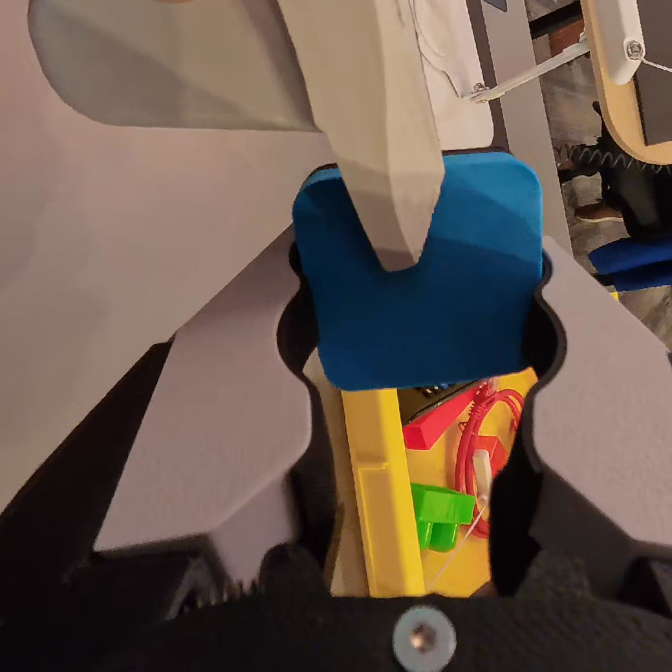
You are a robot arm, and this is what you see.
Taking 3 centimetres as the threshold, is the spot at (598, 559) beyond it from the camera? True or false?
True
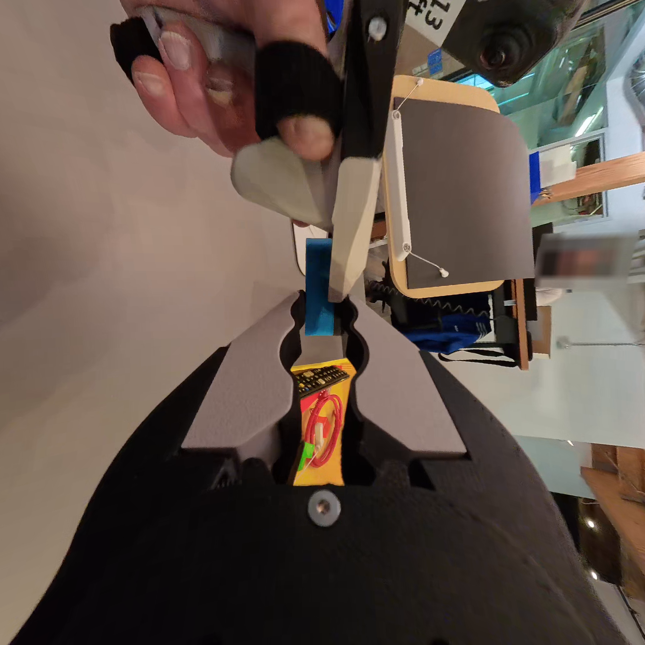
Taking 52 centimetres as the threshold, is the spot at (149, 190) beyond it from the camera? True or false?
False
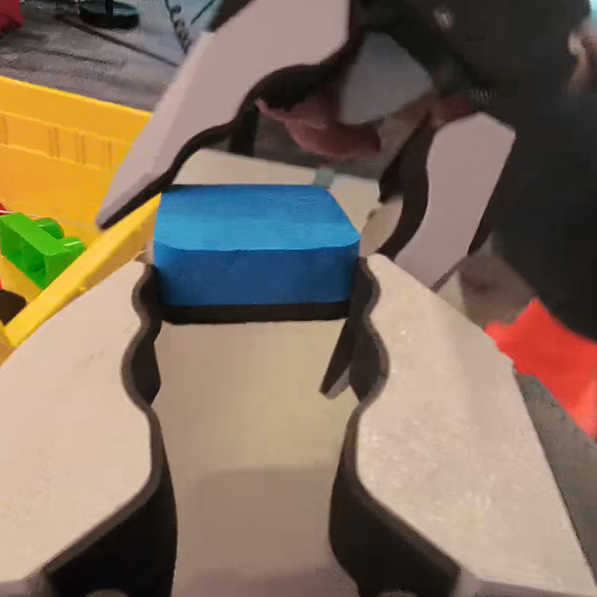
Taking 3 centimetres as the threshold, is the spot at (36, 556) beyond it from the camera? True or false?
True
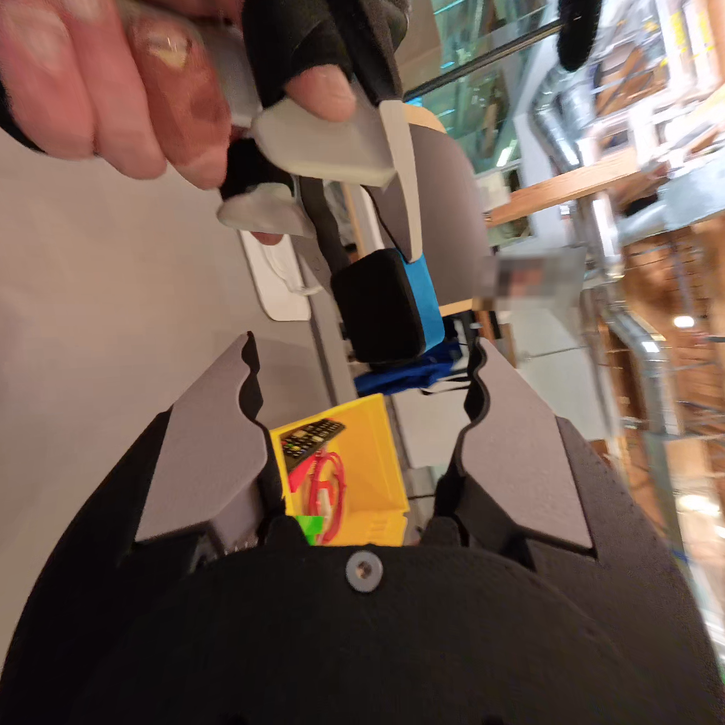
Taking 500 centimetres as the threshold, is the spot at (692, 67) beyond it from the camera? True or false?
False
